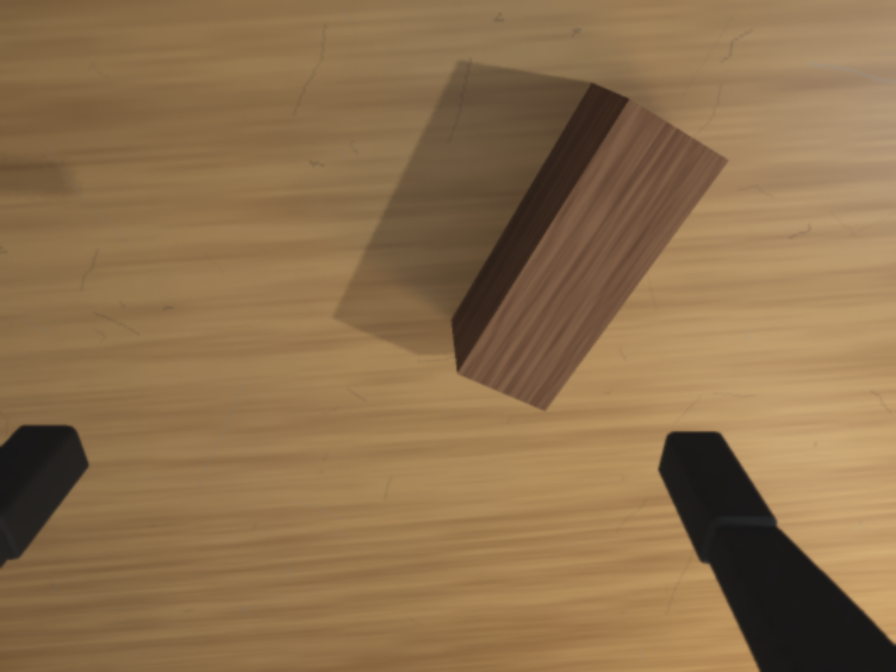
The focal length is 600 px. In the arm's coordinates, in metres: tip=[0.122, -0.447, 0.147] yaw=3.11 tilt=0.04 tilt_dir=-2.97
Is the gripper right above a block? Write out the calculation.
Block: pixel (578, 245)
Going straight down, the gripper lands at: (396, 217)
Gap right in the image: about 0.053 m
Gap up in the image: about 0.004 m
Image right, in the arm's axes = (cos(yaw), sin(yaw)) = (cos(3.11), sin(3.11)) = (-1.000, 0.032)
Image up, in the arm's axes = (-sin(yaw), cos(yaw)) = (-0.032, -1.000)
Move = gap right * image right + gap up * image up = 0.053 * (-1.000, 0.032) + 0.004 * (-0.032, -1.000) = (-0.053, -0.002) m
Goal = tip + move = (0.122, -0.447) + (-0.053, -0.002) = (0.069, -0.449) m
Length of the move = sqrt((-0.053)^2 + (-0.002)^2) = 0.053 m
Lined up (within 0.02 m)? 0.053 >= 0.02, so no
